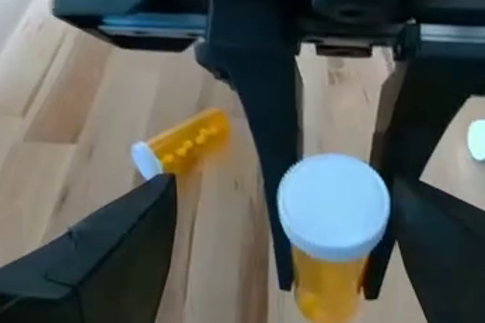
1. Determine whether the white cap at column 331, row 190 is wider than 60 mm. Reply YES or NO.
NO.
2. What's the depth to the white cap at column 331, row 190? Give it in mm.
111
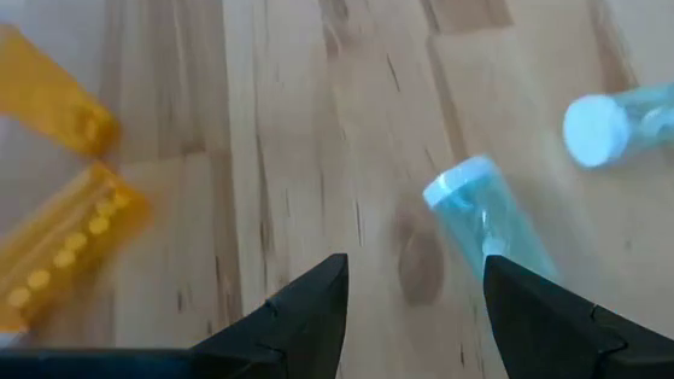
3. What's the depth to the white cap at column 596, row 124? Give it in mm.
147
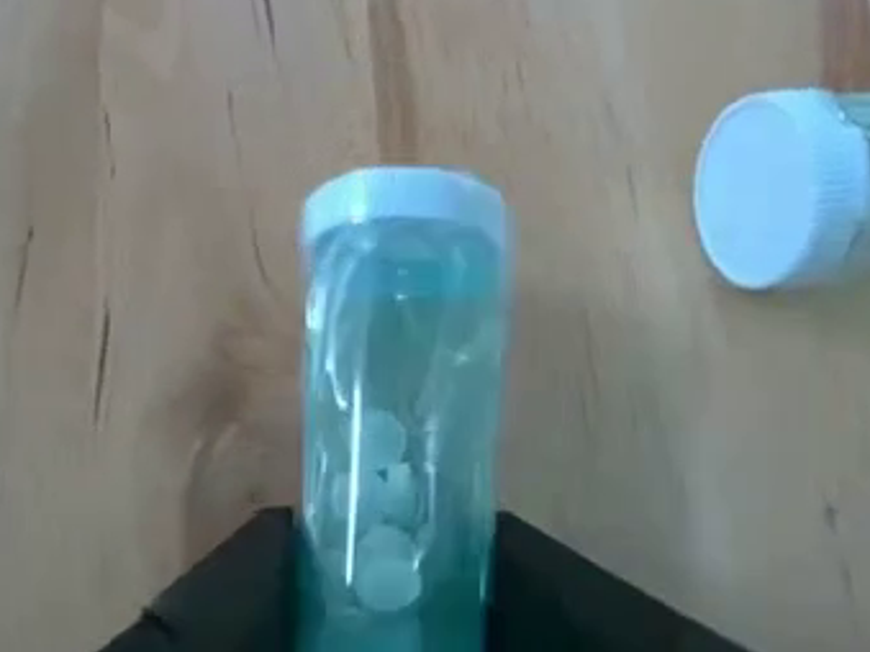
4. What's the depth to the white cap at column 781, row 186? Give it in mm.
113
